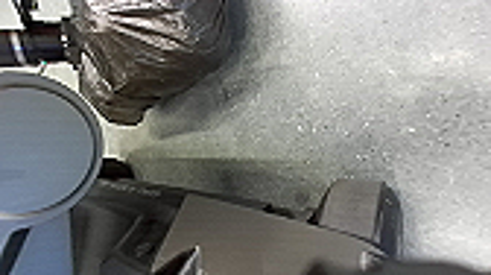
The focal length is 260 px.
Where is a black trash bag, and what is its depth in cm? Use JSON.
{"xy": [153, 42], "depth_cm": 34.1}
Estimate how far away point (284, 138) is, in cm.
40.6
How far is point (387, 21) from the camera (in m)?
0.309
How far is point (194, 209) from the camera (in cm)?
28.2
